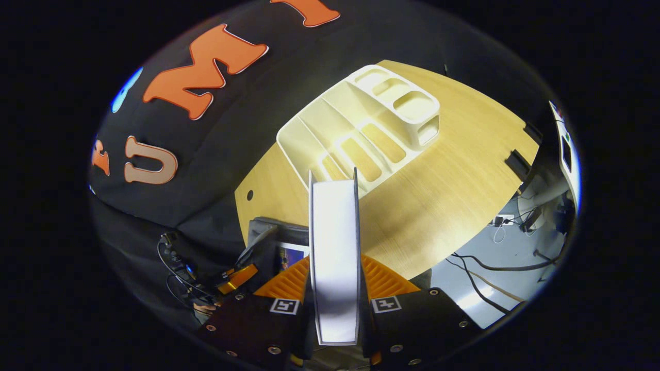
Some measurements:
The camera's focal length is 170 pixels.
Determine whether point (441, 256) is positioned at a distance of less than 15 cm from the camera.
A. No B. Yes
A
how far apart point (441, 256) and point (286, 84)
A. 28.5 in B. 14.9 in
A
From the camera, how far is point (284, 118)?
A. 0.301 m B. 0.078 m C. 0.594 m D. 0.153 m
C
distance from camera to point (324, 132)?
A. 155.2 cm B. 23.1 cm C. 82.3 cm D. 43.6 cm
D
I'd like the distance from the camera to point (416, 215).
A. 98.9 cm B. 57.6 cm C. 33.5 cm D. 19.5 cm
C
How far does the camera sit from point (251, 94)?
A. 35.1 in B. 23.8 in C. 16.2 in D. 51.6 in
C
